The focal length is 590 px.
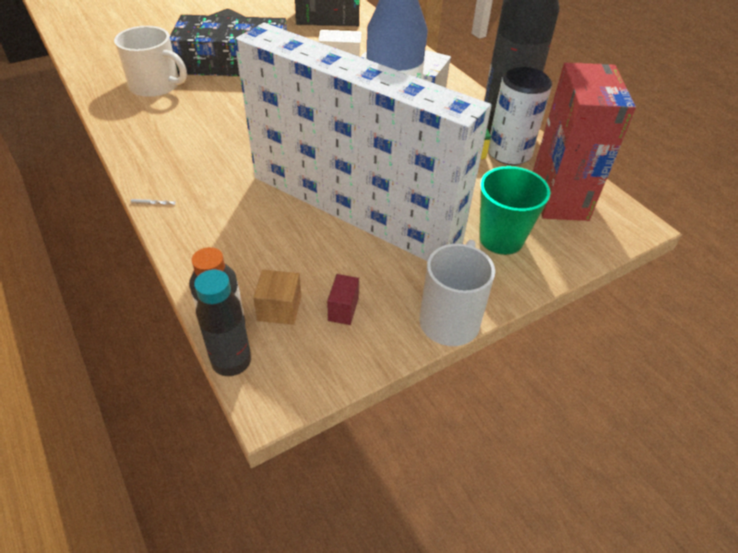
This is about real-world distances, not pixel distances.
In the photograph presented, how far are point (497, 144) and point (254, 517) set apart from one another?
104.2 centimetres

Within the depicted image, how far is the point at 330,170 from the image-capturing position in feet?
2.380

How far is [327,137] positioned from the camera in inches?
27.23

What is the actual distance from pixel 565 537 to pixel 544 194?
1.020m

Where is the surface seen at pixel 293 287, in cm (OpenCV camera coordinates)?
(-8.1, 1.1, 63.7)

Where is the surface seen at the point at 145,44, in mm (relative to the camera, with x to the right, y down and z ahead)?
(-368, -382, 975)

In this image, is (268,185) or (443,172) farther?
(268,185)

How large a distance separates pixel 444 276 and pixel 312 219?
0.688 ft

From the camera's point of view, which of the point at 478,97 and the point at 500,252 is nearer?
the point at 500,252

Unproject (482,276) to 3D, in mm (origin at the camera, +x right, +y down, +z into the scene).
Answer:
(120, 0, 630)

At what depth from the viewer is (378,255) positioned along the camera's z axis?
73.1 centimetres

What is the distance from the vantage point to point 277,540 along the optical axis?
1.365 meters

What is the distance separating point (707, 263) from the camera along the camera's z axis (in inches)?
79.29

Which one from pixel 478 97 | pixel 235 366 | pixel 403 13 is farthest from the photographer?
pixel 478 97

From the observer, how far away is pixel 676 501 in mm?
1453

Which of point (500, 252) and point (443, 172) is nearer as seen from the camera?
point (443, 172)

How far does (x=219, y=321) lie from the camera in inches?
21.40

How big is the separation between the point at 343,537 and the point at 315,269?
90.2 centimetres

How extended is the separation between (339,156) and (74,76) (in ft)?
1.898

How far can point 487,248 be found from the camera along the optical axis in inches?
29.21

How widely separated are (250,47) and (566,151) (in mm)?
388

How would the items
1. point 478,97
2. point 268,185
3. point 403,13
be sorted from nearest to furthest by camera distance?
point 403,13, point 268,185, point 478,97

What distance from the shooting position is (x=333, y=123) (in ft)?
2.206
